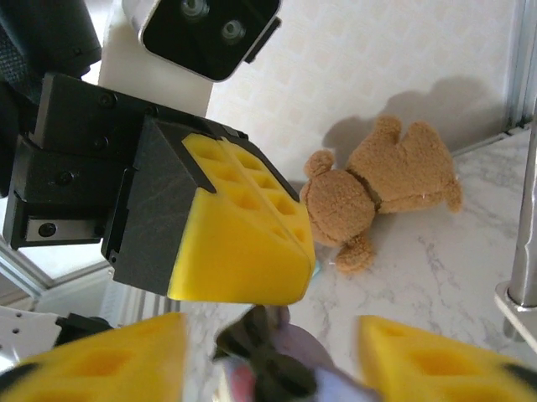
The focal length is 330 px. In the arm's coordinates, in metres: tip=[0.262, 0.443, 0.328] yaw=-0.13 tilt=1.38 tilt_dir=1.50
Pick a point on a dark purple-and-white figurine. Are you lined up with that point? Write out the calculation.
Dark purple-and-white figurine: pixel (267, 368)
Going straight down, the gripper lands at: (270, 330)
Gap right in the image ≈ 0.000 m
Gap up in the image ≈ -0.012 m
Image right, in the arm's axes = (cos(yaw), sin(yaw)) = (cos(-0.13), sin(-0.13)) = (0.992, -0.130)
Image up, in the arm's axes = (-sin(yaw), cos(yaw)) = (0.130, 0.992)
Move = gap right * image right + gap up * image up = 0.000 * (0.992, -0.130) + (-0.012) * (0.130, 0.992) = (-0.002, -0.012) m
Target = tip + move = (0.262, 0.443) + (-0.002, -0.012) = (0.260, 0.431) m
Length of the move = sqrt((-0.002)^2 + (-0.012)^2) = 0.012 m
Lined up (within 0.02 m)? 0.012 < 0.02, so yes
